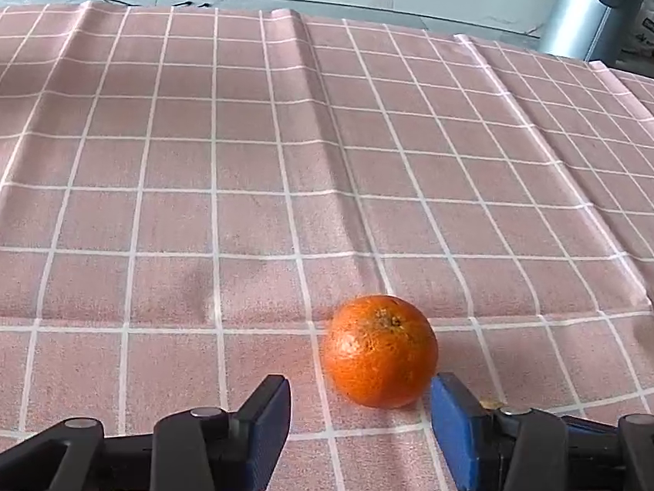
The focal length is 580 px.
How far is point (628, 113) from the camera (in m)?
0.505
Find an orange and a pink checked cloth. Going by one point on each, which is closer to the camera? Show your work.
Orange: pixel (379, 350), depth ≈ 20.1 cm
Pink checked cloth: pixel (201, 167), depth ≈ 30.1 cm
Depths: 20.1 < 30.1
Answer: orange
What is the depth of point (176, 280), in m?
0.242
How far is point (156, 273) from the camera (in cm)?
24.3
